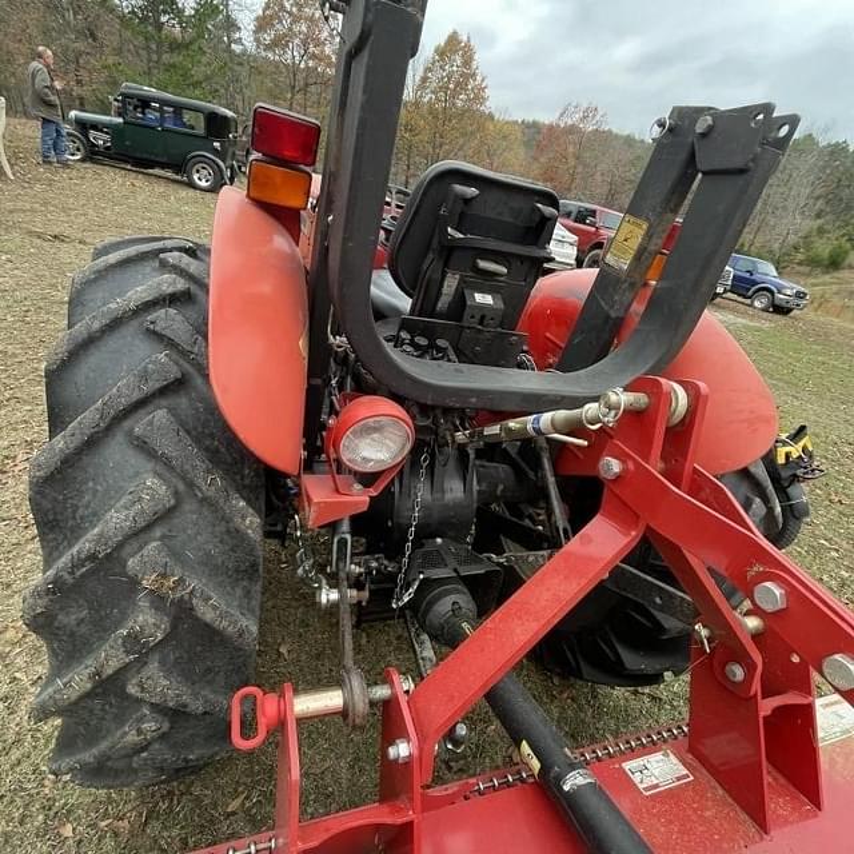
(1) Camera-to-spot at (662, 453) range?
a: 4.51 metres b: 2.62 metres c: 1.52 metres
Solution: c: 1.52 metres
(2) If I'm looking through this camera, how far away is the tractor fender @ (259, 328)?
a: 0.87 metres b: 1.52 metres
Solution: b: 1.52 metres
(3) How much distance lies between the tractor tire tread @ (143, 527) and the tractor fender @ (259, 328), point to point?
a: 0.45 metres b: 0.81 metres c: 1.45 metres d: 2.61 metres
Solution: a: 0.45 metres
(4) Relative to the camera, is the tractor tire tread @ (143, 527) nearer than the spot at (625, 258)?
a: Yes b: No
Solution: a: Yes
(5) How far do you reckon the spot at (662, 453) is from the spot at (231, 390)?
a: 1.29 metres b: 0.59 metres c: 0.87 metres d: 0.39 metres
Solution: c: 0.87 metres
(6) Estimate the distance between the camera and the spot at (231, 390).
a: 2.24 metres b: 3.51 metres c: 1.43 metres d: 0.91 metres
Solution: c: 1.43 metres
